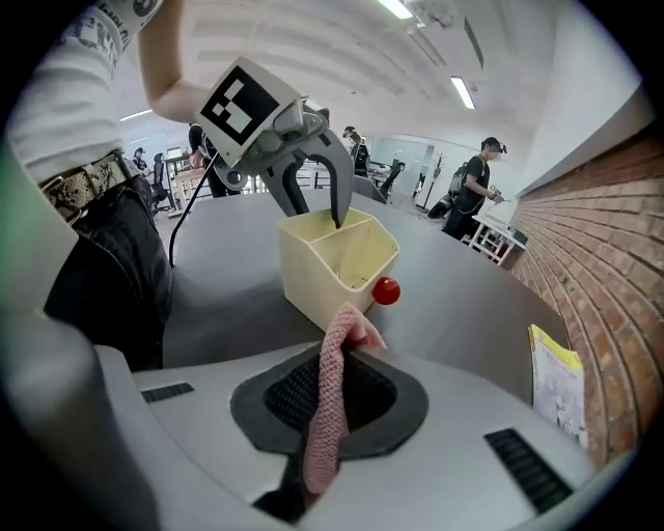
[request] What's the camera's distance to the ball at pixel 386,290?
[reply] 17 cm
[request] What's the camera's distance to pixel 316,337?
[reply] 17 cm
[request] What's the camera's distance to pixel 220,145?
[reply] 11 cm
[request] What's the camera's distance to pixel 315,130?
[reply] 13 cm
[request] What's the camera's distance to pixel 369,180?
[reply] 117 cm
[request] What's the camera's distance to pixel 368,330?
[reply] 10 cm
